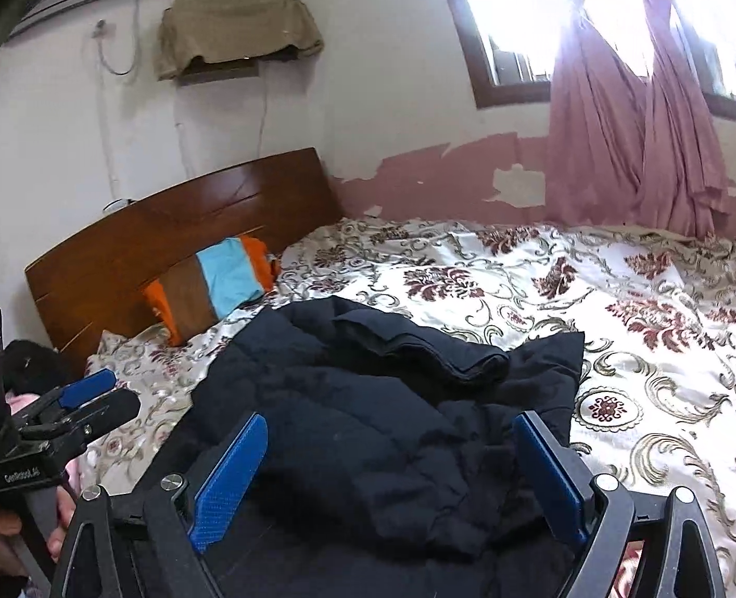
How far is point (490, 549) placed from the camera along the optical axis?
0.567 feet

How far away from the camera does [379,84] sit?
1.205m

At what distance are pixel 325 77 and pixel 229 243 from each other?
0.988m

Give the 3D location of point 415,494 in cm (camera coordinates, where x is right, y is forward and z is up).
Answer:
(3.9, 23.6, -16.8)

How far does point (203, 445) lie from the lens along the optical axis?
1.032 ft

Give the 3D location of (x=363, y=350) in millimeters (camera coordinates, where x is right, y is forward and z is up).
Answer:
(-6, 433, -70)

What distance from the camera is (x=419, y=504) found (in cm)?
23.1

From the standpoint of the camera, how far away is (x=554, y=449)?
0.080 metres

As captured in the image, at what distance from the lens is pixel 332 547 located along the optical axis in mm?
213

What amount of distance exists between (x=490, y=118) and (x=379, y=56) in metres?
0.592

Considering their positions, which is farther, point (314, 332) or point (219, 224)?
point (219, 224)

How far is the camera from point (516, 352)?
1.266 ft

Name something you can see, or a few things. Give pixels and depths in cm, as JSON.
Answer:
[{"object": "jacket", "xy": [385, 417], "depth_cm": 30.4}]

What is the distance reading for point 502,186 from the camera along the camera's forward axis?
1.092 meters

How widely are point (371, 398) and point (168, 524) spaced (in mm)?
286

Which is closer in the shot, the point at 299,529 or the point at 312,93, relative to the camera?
the point at 299,529

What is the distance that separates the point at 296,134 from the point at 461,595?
5.769 feet

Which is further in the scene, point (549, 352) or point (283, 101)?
point (283, 101)
